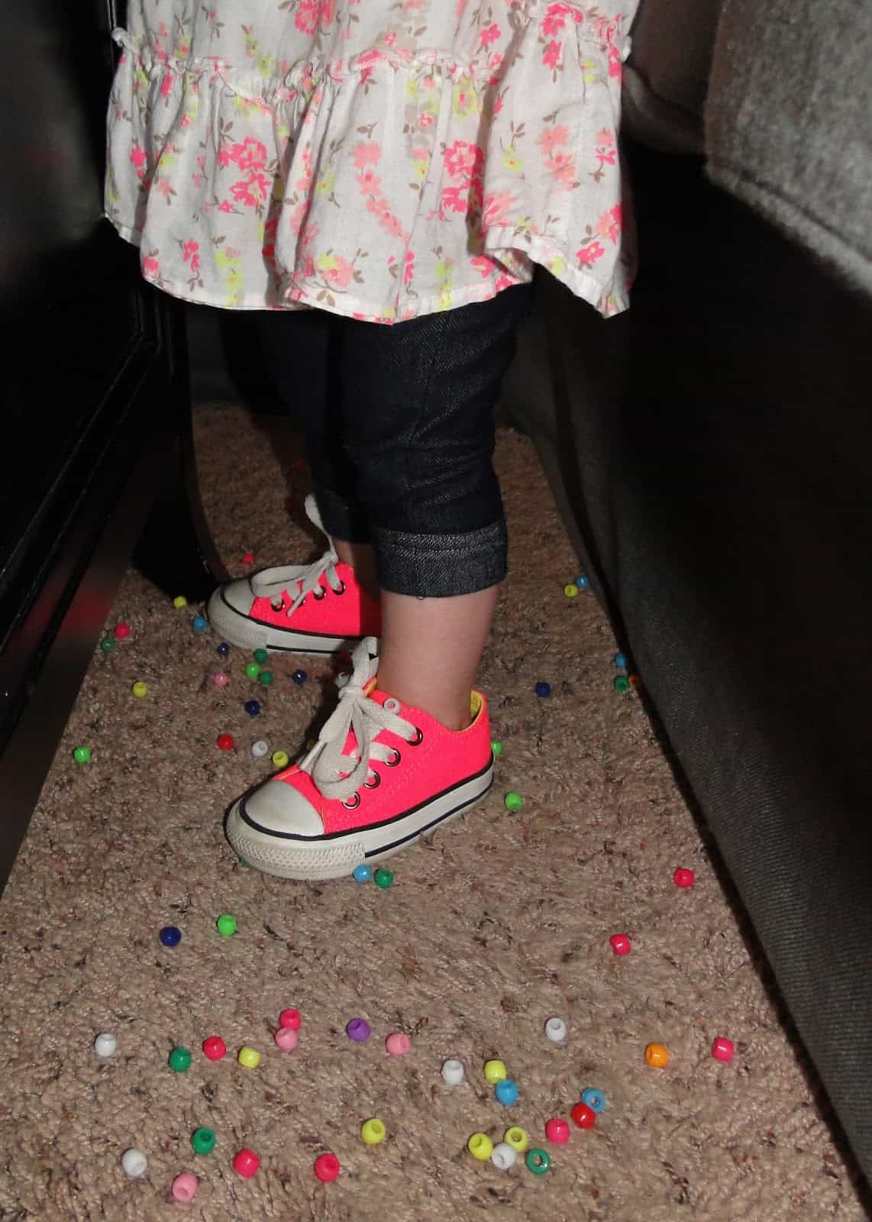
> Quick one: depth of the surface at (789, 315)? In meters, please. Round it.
roughly 0.61 m
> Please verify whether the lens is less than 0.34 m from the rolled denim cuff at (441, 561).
no
